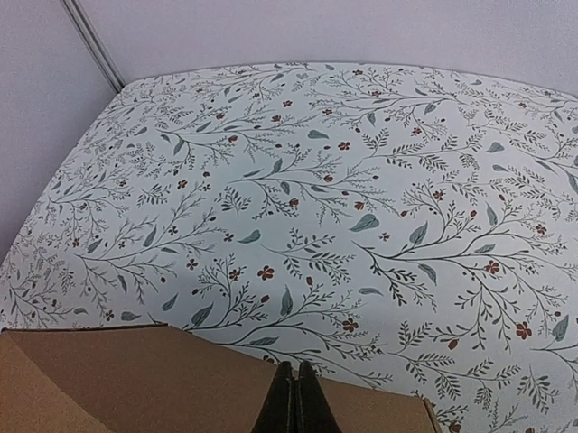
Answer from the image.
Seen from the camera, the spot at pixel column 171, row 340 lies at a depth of 9.6 inches.
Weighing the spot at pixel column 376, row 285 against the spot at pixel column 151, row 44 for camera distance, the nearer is the spot at pixel column 376, row 285.
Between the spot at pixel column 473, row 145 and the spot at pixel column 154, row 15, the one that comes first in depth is the spot at pixel column 473, row 145.
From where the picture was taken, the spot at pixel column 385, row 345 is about 10.2 inches away.
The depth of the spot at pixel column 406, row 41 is 18.1 inches.
